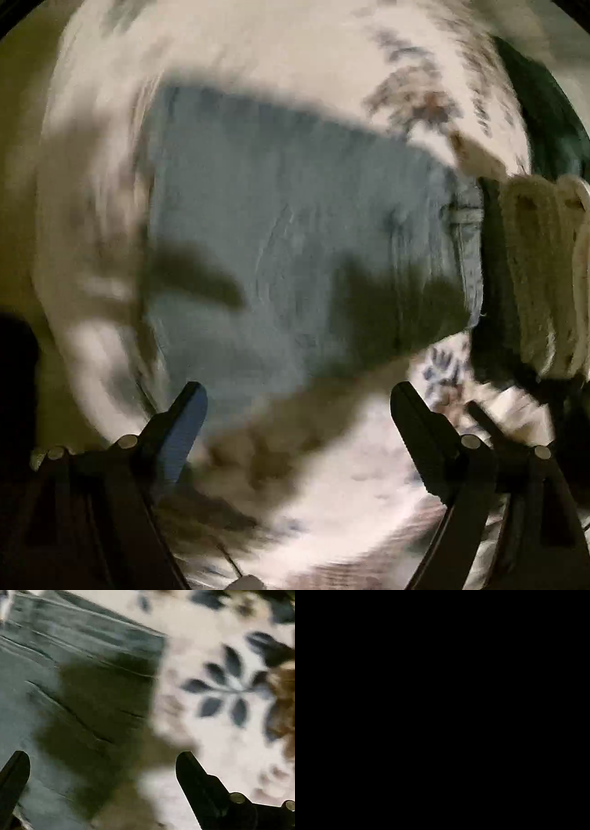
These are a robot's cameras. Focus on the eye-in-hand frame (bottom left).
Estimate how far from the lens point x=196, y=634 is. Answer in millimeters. Maybe 202 mm.
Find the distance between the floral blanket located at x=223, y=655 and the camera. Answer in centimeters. I'd estimate 20 cm.
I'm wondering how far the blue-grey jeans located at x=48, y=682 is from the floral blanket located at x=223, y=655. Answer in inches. Close to 8 in.
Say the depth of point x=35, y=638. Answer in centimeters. Looks like 24 cm.
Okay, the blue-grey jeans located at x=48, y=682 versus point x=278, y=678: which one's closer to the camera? The closer one is point x=278, y=678.
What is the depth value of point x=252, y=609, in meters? Its depth is about 0.18 m.
